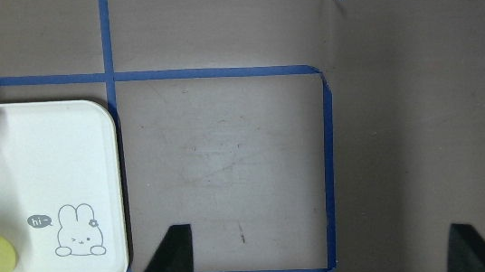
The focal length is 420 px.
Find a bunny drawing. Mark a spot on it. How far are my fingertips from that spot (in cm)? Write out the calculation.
Where the fingertips would meet: at (324, 232), depth ≈ 16.0 cm
Bunny drawing: at (79, 233), depth ≈ 48.7 cm
Forward = object depth - fingertip depth = 48.7 - 16.0 = 32.7 cm
Right of the fingertips ≈ -25.9 cm
Down from the fingertips ≈ 11.9 cm
Distance = √(forward² + right² + down²) = √(32.7² + (-25.9)² + 11.9²) = 43.4 cm
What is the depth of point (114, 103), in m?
0.47
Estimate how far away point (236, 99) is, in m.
0.47
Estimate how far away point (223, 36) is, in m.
0.46
